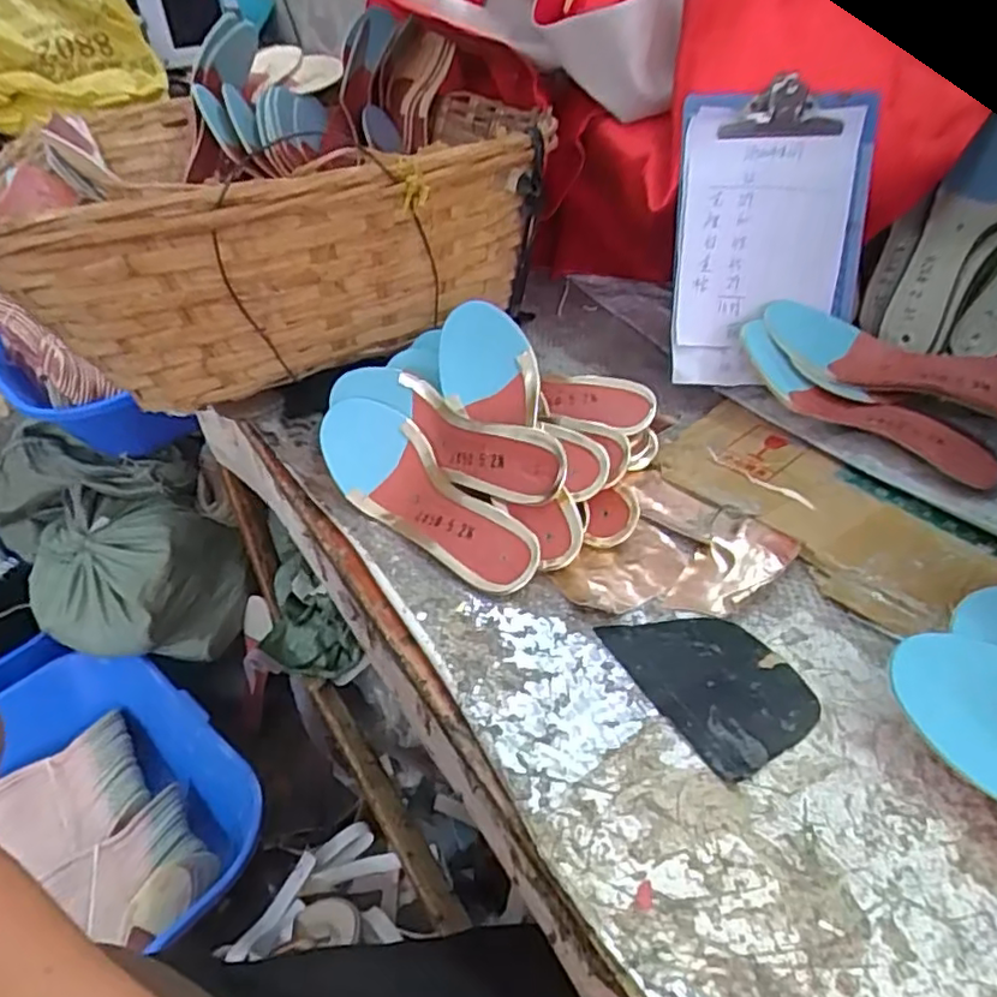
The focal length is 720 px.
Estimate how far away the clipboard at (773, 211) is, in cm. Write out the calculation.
Opposite edges: (781, 77), (759, 383)
Real span ~ 23.2 cm
Span in the image = sqrt((781 - 759)**2 + (383 - 77)**2) = 307 px
Distance = focal length * real span / span in the image = 720 * 23.2 / 307 = 54.4 cm
